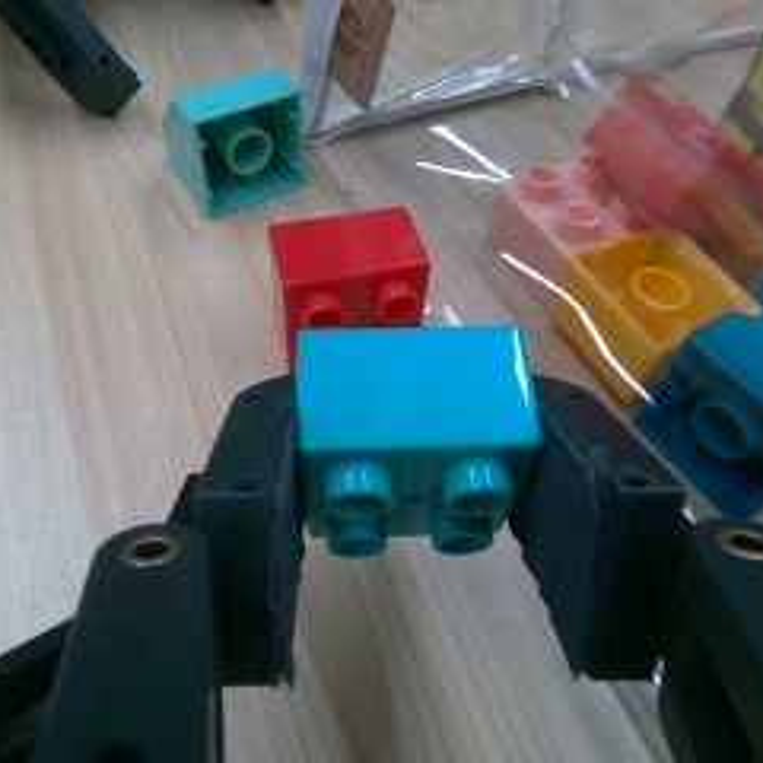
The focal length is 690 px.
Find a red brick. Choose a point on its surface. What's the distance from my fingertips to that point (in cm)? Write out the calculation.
Where the fingertips would meet: at (407, 422), depth ≈ 11.2 cm
Red brick: at (348, 265), depth ≈ 14.2 cm
Ahead = object depth - fingertip depth = 14.2 - 11.2 = 3.0 cm
Right of the fingertips ≈ -1.0 cm
Down from the fingertips ≈ -3.0 cm
Straight-line distance = √(ahead² + right² + down²) = √(3.0² + (-1.0)² + (-3.0)²) = 4.4 cm
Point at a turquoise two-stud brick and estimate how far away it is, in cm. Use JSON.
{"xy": [411, 408], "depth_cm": 8.1}
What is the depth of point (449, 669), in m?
0.126
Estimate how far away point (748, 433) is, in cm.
13.1
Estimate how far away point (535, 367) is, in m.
0.168
